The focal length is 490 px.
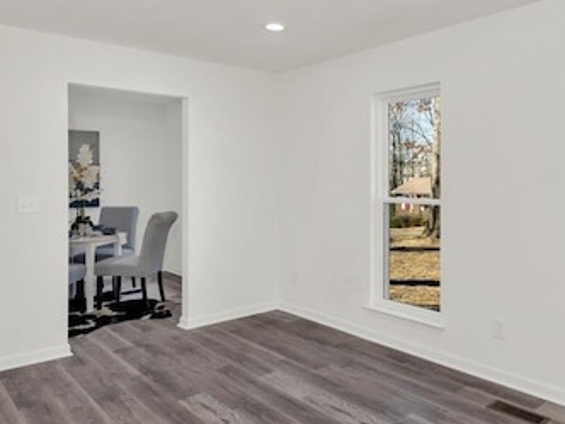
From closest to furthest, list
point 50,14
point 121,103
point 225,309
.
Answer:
point 50,14, point 225,309, point 121,103

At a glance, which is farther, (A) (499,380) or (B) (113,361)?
(B) (113,361)

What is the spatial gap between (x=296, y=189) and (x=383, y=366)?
205cm

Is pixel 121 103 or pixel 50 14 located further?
pixel 121 103

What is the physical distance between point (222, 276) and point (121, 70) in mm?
2045

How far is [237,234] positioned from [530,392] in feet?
9.94

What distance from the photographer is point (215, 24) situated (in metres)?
3.56

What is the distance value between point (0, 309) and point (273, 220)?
2.36 m

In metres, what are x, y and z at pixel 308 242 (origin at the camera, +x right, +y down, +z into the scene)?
(0.29, 0.29, 4.87)

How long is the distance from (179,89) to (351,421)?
3.19 meters

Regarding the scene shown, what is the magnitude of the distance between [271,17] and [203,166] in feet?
5.96

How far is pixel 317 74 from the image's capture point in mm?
4653

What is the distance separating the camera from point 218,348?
4160mm

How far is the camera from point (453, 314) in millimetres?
3423

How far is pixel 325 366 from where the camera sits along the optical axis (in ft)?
11.9

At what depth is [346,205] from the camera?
173 inches

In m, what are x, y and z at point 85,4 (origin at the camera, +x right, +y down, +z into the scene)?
(-1.19, -1.30, 3.27)

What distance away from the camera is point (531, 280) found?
2884mm

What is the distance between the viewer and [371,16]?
3207 millimetres

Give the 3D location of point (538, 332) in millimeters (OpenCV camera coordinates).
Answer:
(1584, 749, 2867)

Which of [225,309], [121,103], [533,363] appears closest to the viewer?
[533,363]

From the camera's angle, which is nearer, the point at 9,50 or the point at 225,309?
the point at 9,50

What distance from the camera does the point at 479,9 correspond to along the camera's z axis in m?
2.94
